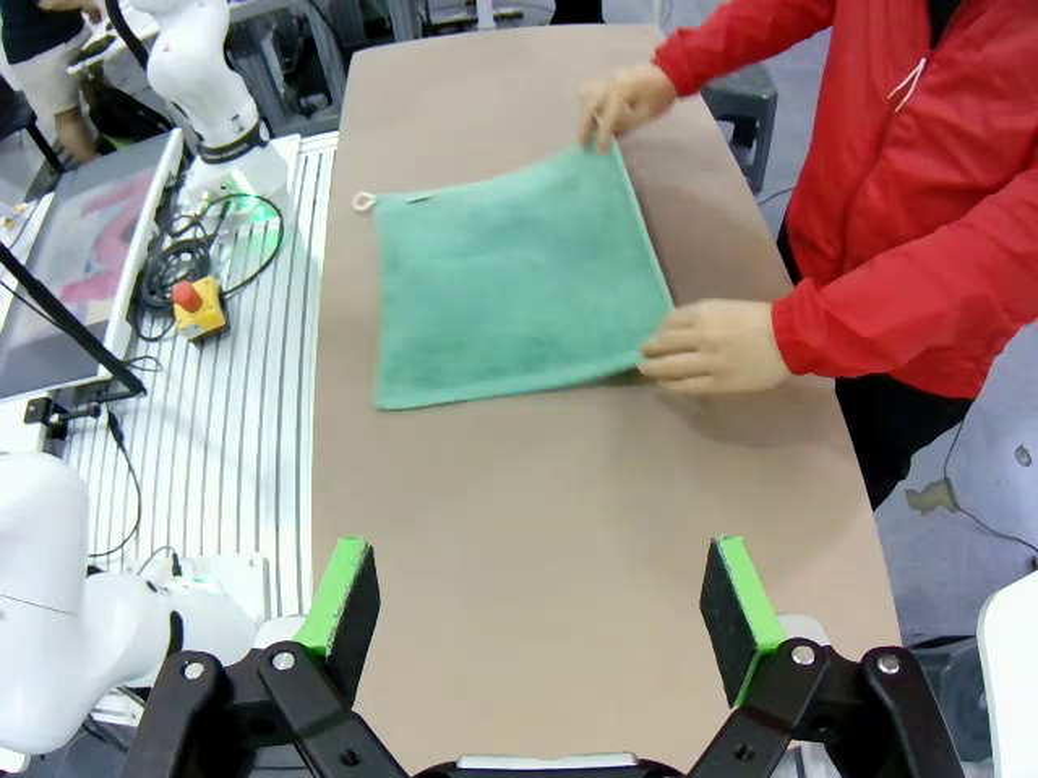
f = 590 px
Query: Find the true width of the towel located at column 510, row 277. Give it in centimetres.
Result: About 34.7 centimetres.
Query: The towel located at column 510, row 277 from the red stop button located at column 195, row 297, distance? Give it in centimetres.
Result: About 48.9 centimetres apart.
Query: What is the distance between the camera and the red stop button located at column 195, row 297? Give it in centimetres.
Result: 78.9 centimetres, roughly.
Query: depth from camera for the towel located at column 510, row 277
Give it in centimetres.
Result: Approximately 70.5 centimetres.
